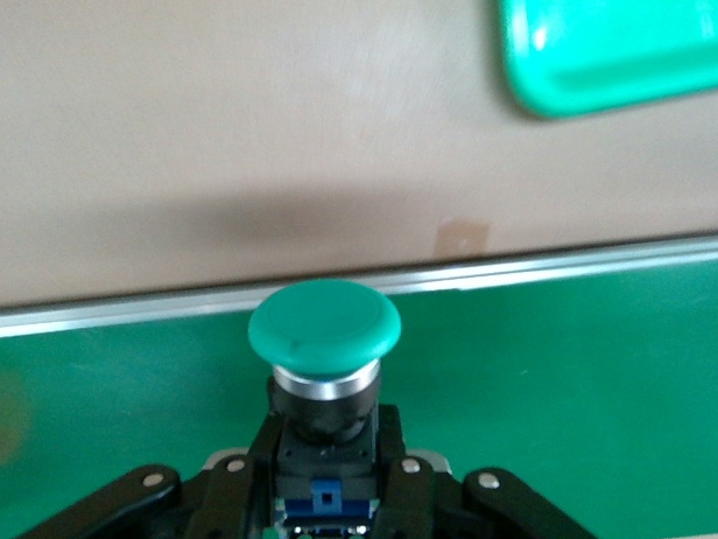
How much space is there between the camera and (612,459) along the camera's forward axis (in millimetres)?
213

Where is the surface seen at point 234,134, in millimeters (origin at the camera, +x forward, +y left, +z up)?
(237, 65, 70)

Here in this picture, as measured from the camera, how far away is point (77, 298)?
261 millimetres

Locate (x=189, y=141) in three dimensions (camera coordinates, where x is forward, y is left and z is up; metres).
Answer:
(0.237, 0.089, 0.067)

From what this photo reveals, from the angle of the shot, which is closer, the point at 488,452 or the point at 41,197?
the point at 488,452

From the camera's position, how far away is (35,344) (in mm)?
194

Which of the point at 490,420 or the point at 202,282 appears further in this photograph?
the point at 202,282

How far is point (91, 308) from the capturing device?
0.204m

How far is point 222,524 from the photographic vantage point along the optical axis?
0.089 meters

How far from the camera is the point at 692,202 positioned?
0.249 metres

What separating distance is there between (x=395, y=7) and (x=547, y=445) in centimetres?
22.3

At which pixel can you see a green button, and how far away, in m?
(325, 326), 0.115 m

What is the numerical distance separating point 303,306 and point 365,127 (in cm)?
14.3

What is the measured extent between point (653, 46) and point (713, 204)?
0.313ft

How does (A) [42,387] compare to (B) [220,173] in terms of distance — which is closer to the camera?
(A) [42,387]

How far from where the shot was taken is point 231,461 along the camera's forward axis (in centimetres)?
11.9

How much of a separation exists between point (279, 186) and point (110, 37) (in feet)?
0.354

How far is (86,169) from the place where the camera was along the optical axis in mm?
240
